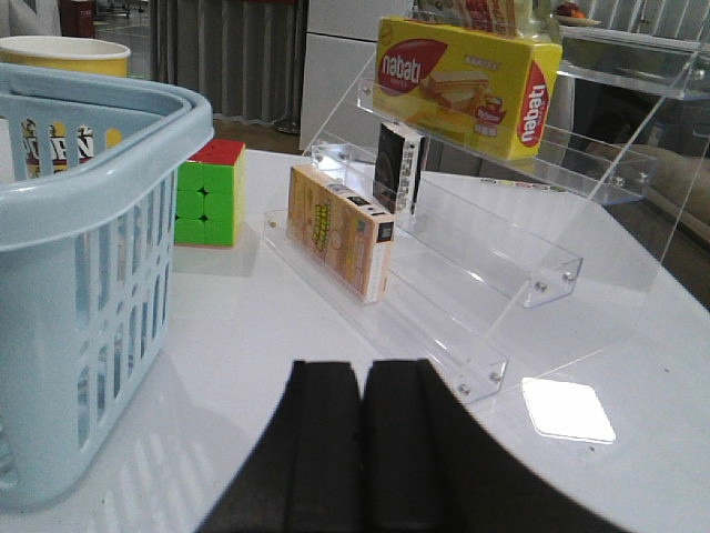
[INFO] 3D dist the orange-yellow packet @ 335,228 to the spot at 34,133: 25.0 cm
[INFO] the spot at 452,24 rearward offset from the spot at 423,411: 43.8 cm
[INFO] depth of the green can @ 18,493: not in the image
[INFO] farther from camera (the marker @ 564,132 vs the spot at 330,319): no marker visible
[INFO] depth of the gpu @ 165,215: can't see any gpu
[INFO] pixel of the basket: 78,189
